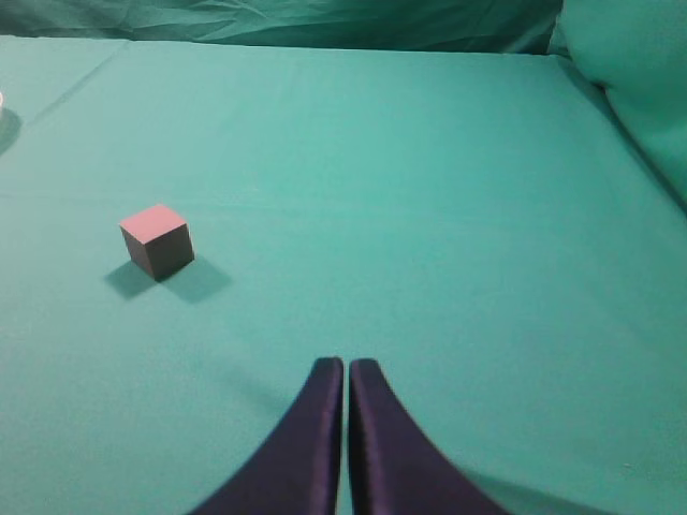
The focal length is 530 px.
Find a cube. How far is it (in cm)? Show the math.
Pixel: (156, 233)
Edges: (146, 209), (171, 273)
Apparent size = √((171 − 146)² + (273 − 209)²) = 69 px
Actual size ≈ 4.5 cm
Distance = focal length × actual size ÷ apparent size = 530 × 4.5 ÷ 69 = 34.6 cm
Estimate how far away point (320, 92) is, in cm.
56.0
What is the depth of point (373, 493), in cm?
6.9
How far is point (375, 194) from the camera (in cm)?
40.8
